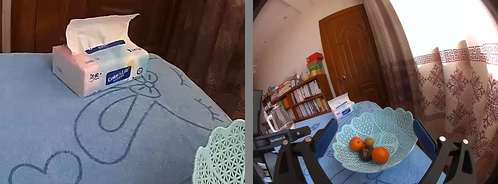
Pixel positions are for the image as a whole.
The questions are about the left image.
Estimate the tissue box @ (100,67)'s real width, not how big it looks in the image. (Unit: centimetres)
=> ~13.5 cm
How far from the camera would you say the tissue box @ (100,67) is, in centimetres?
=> ~37.2 cm
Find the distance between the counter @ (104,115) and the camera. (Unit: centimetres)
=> ~35.1 cm
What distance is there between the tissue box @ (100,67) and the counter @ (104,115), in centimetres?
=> ~7.2 cm
